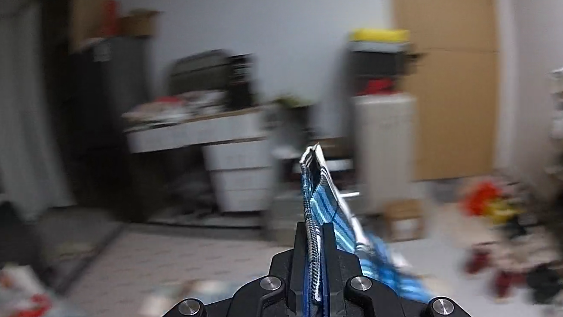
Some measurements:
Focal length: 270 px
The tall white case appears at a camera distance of 4.4 feet.
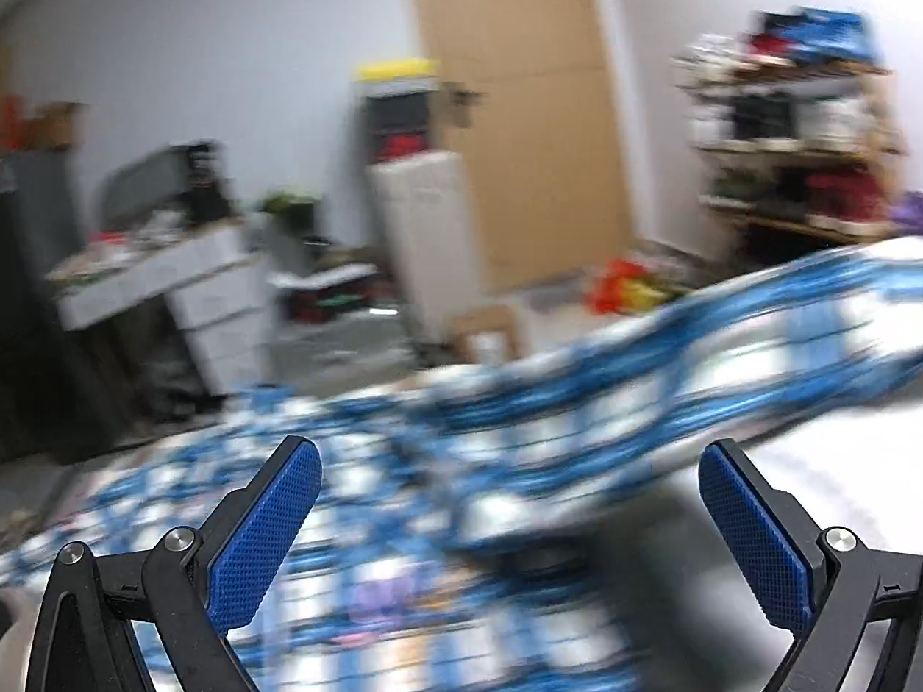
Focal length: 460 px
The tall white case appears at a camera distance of 4.9 feet.
